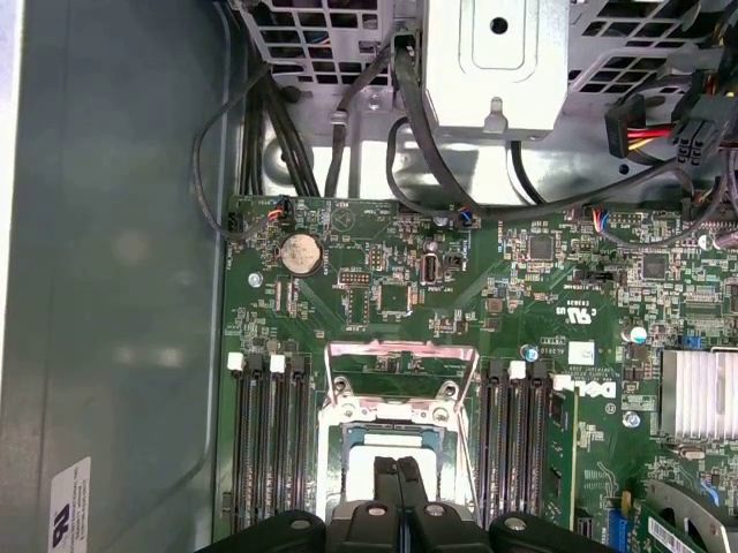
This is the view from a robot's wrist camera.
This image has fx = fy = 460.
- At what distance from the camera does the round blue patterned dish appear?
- I can't tell, because I don't see any round blue patterned dish.
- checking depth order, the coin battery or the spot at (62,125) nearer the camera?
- For the coin battery versus the spot at (62,125), closer to the camera is the spot at (62,125).
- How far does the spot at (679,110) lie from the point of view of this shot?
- The distance between the lens and the spot at (679,110) is 18.2 cm.
